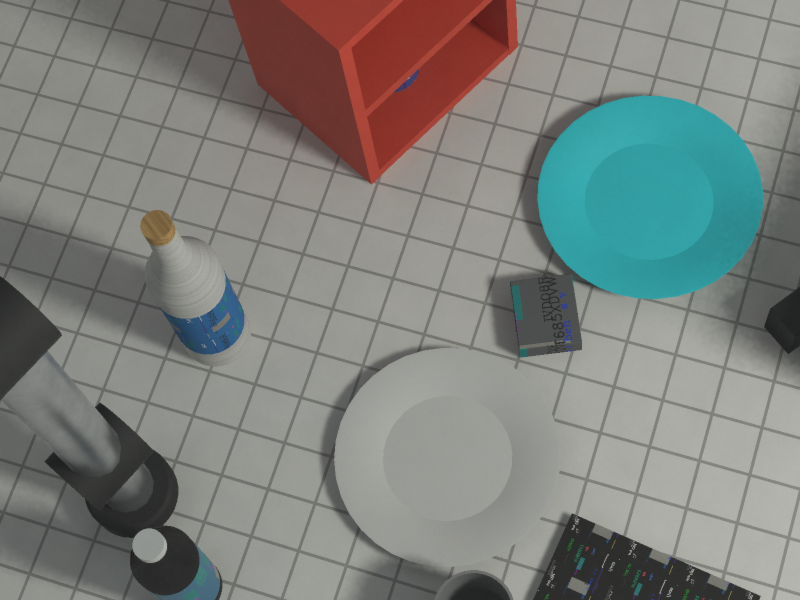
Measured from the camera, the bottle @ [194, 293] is 1.64 m away.
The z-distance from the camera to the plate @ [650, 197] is 1.84 m.
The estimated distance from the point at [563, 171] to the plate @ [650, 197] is 0.10 m.
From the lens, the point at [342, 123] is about 1.78 m away.
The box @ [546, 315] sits 1.78 m from the camera.
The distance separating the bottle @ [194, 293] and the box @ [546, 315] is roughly 0.39 m.
